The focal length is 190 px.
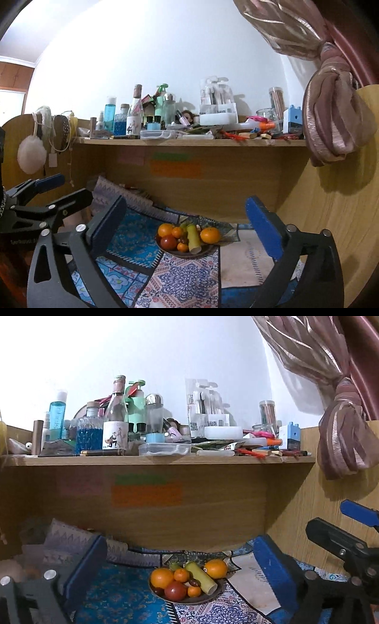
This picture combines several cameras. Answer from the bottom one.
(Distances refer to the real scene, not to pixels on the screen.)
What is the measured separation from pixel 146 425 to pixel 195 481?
23.5cm

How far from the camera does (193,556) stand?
0.550 m

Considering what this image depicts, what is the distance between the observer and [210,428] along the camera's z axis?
1.298 ft

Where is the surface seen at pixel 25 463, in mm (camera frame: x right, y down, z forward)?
(-303, -20, 245)

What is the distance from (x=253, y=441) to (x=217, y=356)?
38.3cm

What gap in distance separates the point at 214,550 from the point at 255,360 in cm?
74.2

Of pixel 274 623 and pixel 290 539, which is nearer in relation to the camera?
pixel 274 623

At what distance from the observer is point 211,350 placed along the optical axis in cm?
57.4

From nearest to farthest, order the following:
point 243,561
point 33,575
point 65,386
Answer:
point 33,575, point 65,386, point 243,561

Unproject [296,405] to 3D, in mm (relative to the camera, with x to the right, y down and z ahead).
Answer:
(363, -221, 525)

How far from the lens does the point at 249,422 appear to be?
62.4 cm

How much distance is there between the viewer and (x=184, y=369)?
55.2 centimetres

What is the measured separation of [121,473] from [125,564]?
257 millimetres

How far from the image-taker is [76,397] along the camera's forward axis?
1.527 feet

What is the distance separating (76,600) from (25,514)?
489 millimetres

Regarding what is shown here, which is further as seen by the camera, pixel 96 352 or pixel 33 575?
pixel 96 352

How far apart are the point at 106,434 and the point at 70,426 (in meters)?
0.164

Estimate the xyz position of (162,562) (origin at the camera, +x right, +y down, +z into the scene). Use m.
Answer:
(-0.082, 0.282, 0.516)

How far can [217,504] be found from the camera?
23.09 inches

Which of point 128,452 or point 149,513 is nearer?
point 128,452

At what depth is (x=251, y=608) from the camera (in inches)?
12.59

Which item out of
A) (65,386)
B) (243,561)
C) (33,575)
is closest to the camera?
(33,575)

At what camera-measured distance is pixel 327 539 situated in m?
0.096
